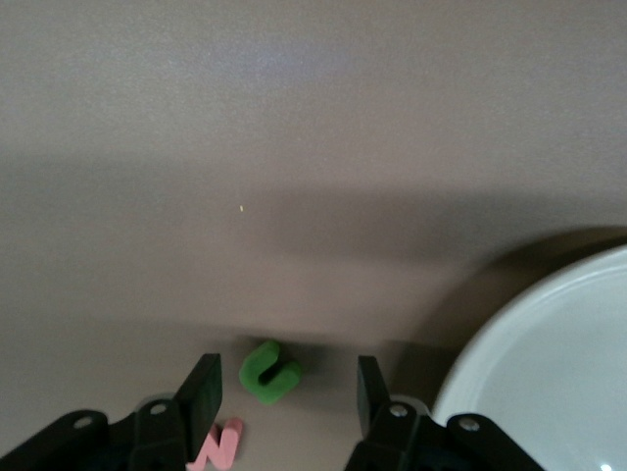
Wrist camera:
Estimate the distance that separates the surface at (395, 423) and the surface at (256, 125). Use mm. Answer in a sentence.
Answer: The Euclidean distance from the surface at (395, 423) to the surface at (256, 125) measures 120 millimeters.
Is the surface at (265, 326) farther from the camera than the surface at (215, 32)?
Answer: Yes.
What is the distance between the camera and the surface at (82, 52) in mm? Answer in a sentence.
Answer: From where the picture was taken, the surface at (82, 52) is about 153 millimeters away.
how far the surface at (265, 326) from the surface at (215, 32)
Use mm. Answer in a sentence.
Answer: The Euclidean distance from the surface at (265, 326) to the surface at (215, 32) measures 126 millimeters.
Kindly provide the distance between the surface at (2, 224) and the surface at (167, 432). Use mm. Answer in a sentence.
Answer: Taking depth into account, the surface at (2, 224) and the surface at (167, 432) are 136 millimeters apart.
